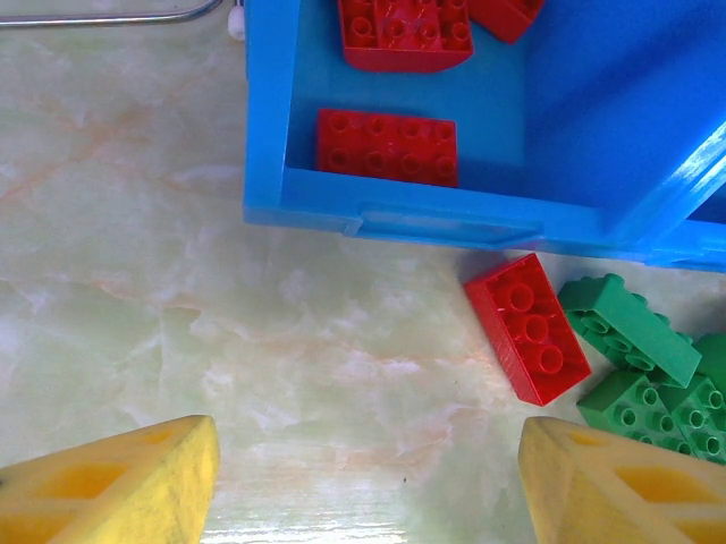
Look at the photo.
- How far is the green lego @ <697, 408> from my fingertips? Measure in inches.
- about 8.5 in
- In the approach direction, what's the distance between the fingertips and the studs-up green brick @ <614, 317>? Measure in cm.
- about 10.2 cm
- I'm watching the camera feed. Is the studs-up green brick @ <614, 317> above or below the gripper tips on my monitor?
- above
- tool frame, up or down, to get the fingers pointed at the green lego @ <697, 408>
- down
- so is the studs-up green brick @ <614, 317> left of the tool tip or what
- no
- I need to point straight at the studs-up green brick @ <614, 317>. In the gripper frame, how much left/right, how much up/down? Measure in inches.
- right 4.5 in, then down 1.8 in
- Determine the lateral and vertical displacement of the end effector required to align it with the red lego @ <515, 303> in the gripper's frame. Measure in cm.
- right 6.8 cm, then down 4.2 cm
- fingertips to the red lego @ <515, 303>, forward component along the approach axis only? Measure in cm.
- about 10.8 cm
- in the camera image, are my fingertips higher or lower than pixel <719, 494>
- higher
